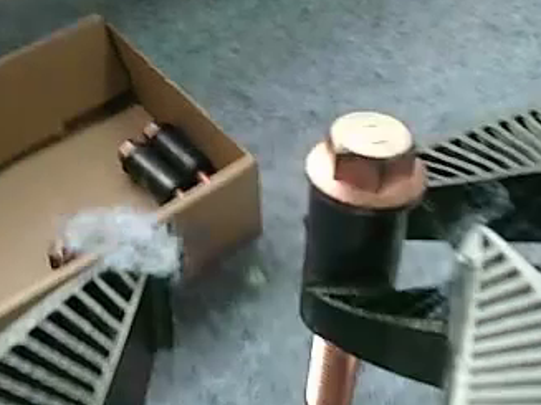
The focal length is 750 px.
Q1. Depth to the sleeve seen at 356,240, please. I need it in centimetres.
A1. From the viewpoint of this photo, the sleeve seen at 356,240 is 13.9 cm away.

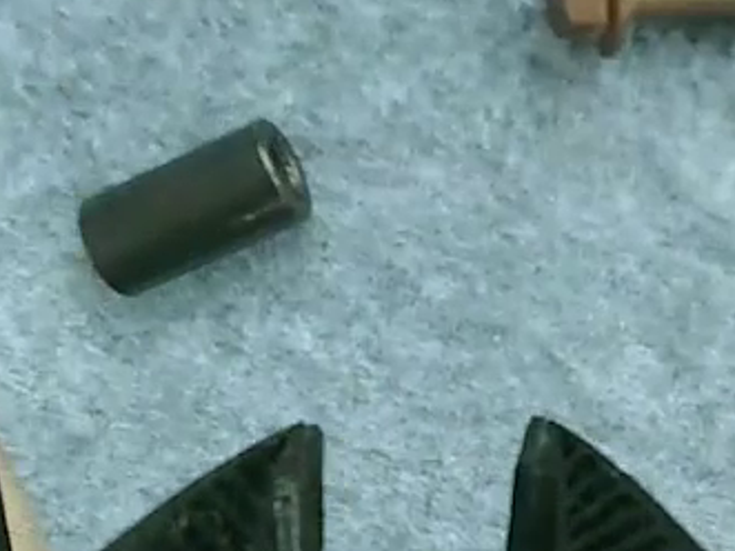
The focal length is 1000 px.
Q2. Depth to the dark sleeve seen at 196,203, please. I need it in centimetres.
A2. From the viewpoint of this photo, the dark sleeve seen at 196,203 is 15.5 cm away.

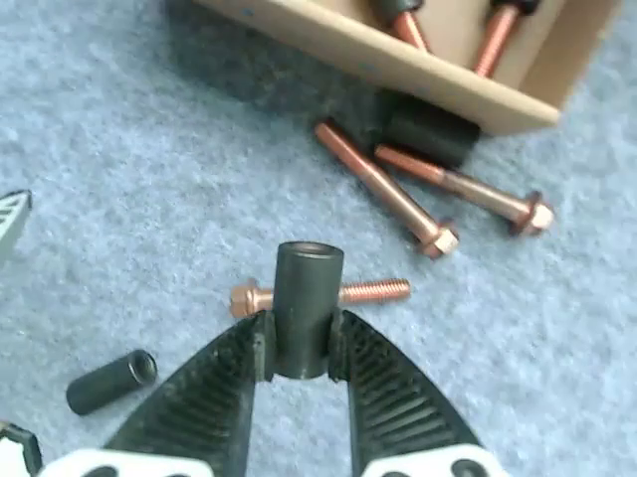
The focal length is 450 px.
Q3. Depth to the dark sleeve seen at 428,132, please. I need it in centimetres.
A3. From the viewpoint of this photo, the dark sleeve seen at 428,132 is 16.8 cm away.

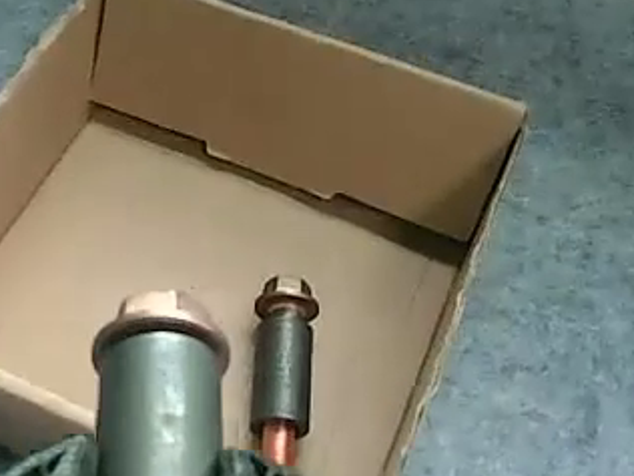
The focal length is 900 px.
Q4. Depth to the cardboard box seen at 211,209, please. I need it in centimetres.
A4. From the viewpoint of this photo, the cardboard box seen at 211,209 is 32.0 cm away.

